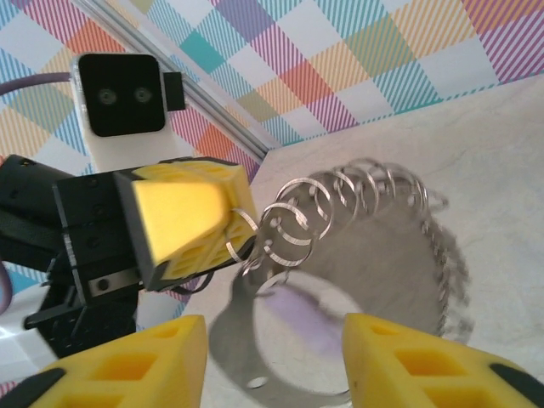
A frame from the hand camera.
Figure out whether the point at x=161, y=237 or the point at x=278, y=102 is nearer the camera.
=> point at x=161, y=237
Taking the point at x=72, y=189 as the reference, how far behind it is the point at x=523, y=250 in depth? Use meters. Digits only.
=> 0.179
Measure how much further back the point at x=390, y=99 is relative to the point at x=506, y=242. Use meters. Digits only.
=> 0.260
Next, the distance between the point at x=278, y=102 and the point at x=390, y=99. Use meters. Digits only.
=> 0.257
Let me know the depth of the point at x=516, y=349. Use meters. Digits only.
=> 0.297
How far is the point at x=506, y=242 to the point at x=161, y=237? Use meters. Digits only.
=> 0.374
